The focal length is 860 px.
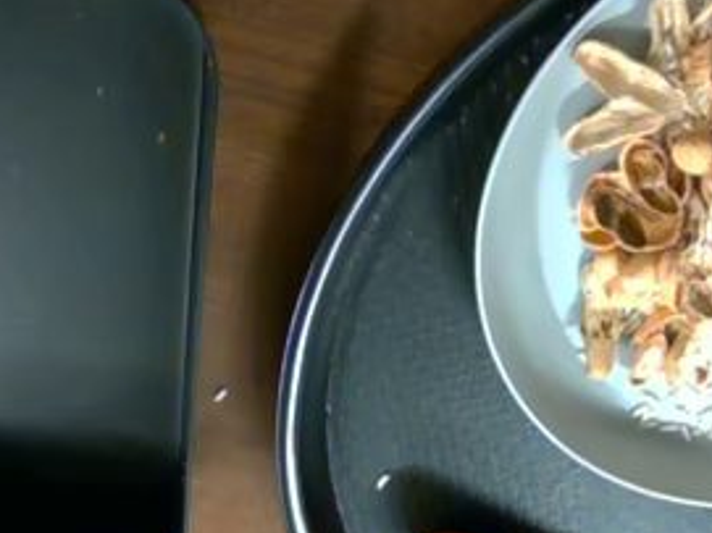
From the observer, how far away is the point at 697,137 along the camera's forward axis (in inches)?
9.21

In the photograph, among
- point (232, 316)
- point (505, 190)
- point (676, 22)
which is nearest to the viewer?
point (676, 22)

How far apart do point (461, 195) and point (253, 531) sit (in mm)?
149

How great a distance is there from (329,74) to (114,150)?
68 millimetres

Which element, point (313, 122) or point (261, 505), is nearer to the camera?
point (313, 122)

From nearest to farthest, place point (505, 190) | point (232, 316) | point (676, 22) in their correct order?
1. point (676, 22)
2. point (505, 190)
3. point (232, 316)

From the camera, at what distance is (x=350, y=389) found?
0.929 ft

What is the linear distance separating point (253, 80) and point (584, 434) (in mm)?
156

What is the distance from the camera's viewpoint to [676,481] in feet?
0.96

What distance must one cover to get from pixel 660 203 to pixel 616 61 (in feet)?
0.14

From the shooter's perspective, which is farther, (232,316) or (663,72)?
(232,316)

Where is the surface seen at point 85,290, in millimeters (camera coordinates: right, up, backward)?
(-87, -8, -272)

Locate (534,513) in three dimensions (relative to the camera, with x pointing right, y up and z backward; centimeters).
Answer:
(6.3, -8.8, -30.4)

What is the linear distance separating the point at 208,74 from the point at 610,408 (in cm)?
16.7

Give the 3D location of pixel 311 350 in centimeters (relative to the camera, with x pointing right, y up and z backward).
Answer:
(-1.4, -2.6, -26.3)

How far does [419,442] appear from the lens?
0.957 feet

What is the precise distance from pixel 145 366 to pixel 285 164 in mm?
84

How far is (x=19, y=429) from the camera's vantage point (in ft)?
0.96

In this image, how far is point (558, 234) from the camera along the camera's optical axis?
255 mm

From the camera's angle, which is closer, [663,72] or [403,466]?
[663,72]

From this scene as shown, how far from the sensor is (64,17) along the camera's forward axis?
240 mm

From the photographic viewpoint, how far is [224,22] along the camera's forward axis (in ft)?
0.80

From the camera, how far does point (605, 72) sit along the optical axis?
23.3cm
